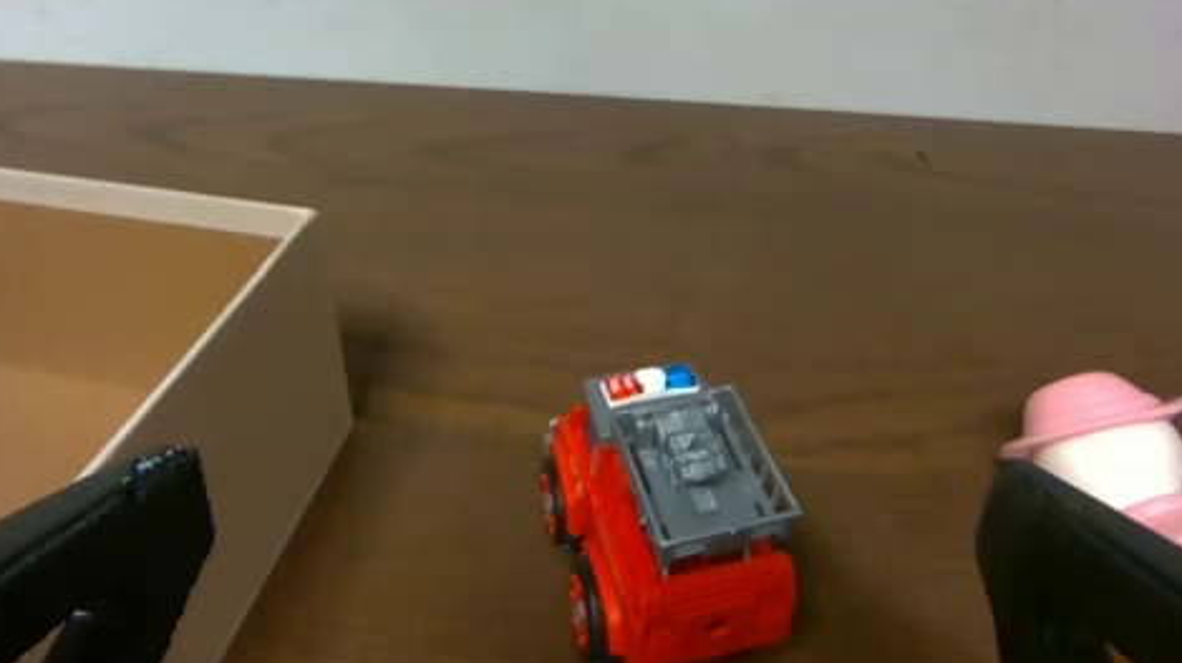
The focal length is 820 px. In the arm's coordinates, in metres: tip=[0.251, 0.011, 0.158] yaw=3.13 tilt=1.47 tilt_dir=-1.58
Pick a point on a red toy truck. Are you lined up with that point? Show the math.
Red toy truck: at (671, 520)
Spot straight below the gripper: below the image
Gap right in the image ≈ 0.022 m
Gap up in the image ≈ 0.083 m
Image right, in the arm's axes = (cos(yaw), sin(yaw)) = (cos(3.13), sin(3.13)) = (-1.000, 0.012)
Image up, in the arm's axes = (-sin(yaw), cos(yaw)) = (-0.012, -1.000)
Move = gap right · image right + gap up · image up = 0.022 · (-1.000, 0.012) + 0.083 · (-0.012, -1.000) = (-0.023, -0.083) m
New position = tip + move = (0.251, 0.011) + (-0.023, -0.083) = (0.228, -0.072) m
Length of the move = √((-0.023)² + (-0.083)²) = 0.086 m
Lined up (within 0.02 m)? 0.086 ≥ 0.02, so no
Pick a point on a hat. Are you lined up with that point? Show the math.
Hat: at (1092, 407)
Spot straight below the gripper: below the image
Gap right in the image ≈ 0.177 m
Gap up in the image ≈ 0.150 m
Image right, in the arm's axes = (cos(yaw), sin(yaw)) = (cos(3.13), sin(3.13)) = (-1.000, 0.012)
Image up, in the arm's axes = (-sin(yaw), cos(yaw)) = (-0.012, -1.000)
Move = gap right · image right + gap up · image up = 0.177 · (-1.000, 0.012) + 0.150 · (-0.012, -1.000) = (-0.179, -0.148) m
New position = tip + move = (0.251, 0.011) + (-0.179, -0.148) = (0.072, -0.137) m
Length of the move = √((-0.179)² + (-0.148)²) = 0.232 m
Lined up (within 0.02 m)? 0.232 ≥ 0.02, so no
